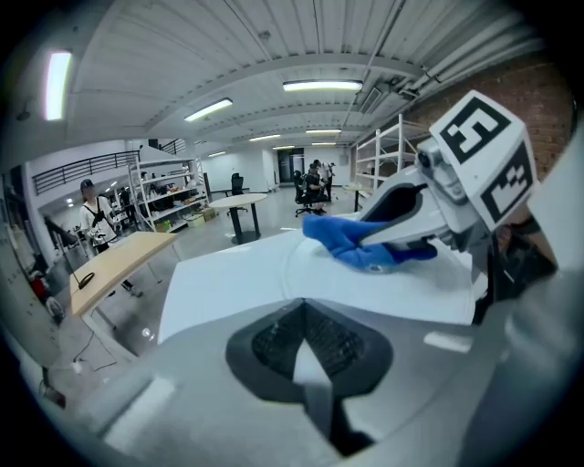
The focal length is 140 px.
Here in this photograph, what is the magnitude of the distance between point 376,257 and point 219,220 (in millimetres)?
4119

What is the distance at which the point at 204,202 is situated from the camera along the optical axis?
157.09 inches

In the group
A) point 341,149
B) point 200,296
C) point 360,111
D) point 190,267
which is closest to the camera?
point 200,296

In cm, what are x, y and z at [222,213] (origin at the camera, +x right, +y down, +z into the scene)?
(-244.0, -56.8, 411.0)

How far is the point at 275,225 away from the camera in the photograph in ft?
9.755

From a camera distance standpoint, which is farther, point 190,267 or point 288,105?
point 288,105

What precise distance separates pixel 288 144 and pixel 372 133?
10.692 ft

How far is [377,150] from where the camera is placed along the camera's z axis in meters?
2.299

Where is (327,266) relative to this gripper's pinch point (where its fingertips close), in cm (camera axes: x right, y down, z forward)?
(2.8, -1.1, 4.8)

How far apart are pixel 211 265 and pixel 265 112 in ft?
14.216

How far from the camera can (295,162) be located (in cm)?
531.6

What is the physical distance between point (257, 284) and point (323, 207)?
4054 mm

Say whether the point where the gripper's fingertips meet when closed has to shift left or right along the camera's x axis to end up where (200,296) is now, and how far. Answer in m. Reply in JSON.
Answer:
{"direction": "left", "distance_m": 0.117}

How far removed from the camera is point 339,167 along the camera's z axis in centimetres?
522.1

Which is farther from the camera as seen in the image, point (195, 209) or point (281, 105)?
point (195, 209)

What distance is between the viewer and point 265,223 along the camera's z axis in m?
3.072

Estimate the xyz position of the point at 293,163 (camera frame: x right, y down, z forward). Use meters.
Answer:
(-0.154, -2.814, 5.331)

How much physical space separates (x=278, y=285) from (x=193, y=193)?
16.352 ft

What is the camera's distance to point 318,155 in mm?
5134

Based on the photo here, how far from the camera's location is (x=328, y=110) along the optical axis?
271.7 cm

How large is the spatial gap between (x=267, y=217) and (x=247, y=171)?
3432 millimetres

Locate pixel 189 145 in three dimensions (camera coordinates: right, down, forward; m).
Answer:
(-3.364, -2.688, 3.191)

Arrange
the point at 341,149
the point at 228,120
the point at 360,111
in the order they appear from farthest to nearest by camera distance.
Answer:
the point at 341,149
the point at 228,120
the point at 360,111

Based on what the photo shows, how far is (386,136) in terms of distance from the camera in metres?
1.983

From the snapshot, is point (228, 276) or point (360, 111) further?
point (360, 111)

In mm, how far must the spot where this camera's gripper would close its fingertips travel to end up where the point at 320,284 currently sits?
36

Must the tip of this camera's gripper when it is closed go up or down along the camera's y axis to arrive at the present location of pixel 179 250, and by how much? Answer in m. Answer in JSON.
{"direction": "down", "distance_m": 0.310}
